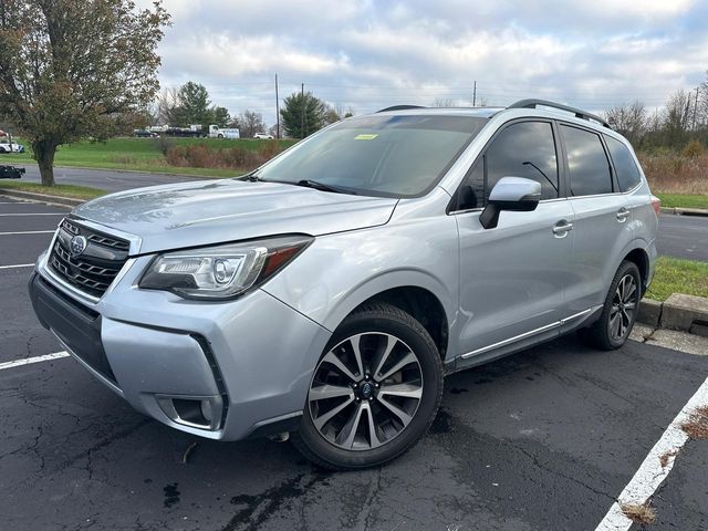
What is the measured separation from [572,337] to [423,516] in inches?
119

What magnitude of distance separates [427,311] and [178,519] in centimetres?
155

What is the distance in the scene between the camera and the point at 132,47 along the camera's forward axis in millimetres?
17250

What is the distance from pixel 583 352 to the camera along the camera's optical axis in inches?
188

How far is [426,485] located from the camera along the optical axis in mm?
2834

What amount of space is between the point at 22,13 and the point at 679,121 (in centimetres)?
3819

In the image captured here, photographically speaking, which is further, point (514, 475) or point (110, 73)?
point (110, 73)

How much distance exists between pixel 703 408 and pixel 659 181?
2462 cm

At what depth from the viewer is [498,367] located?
14.4 feet

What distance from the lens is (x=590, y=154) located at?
14.5 feet

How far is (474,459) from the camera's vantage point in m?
3.07

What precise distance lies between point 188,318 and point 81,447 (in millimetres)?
1273

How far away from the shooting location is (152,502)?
2619mm

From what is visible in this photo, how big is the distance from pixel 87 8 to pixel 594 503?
18.1 m

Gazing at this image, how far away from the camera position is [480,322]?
3342 millimetres

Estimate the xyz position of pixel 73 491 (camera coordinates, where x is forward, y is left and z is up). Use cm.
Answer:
(267, 126, -102)

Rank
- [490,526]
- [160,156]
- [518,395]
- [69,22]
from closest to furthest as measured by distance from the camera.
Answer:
[490,526] → [518,395] → [69,22] → [160,156]

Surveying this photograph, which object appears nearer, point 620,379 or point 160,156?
point 620,379

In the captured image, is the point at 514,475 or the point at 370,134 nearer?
the point at 514,475

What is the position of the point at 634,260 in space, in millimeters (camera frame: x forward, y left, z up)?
(4895, -2312, 41)

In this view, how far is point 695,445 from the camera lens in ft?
10.8

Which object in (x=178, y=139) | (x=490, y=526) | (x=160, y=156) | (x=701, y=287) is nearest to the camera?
(x=490, y=526)

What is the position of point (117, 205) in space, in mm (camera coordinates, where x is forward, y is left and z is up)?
(3115, 1240, 316)
